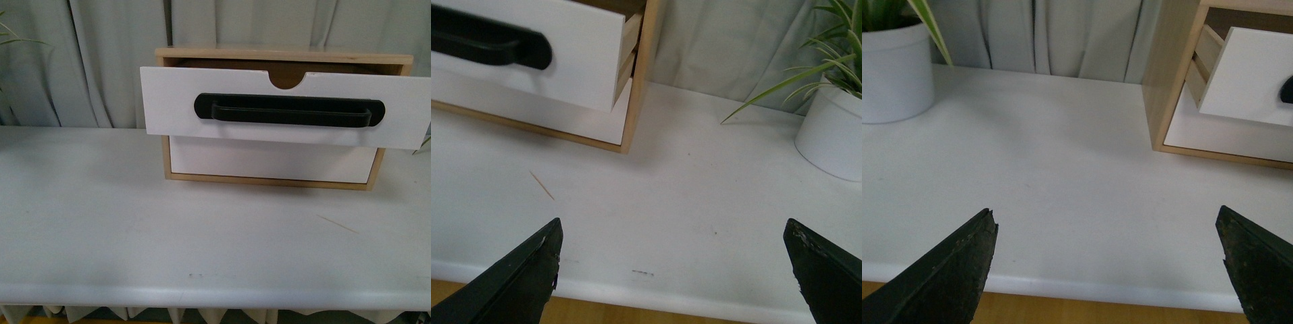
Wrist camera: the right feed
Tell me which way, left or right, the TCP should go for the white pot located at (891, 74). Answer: Left
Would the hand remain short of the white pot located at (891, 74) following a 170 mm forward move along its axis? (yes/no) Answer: Yes
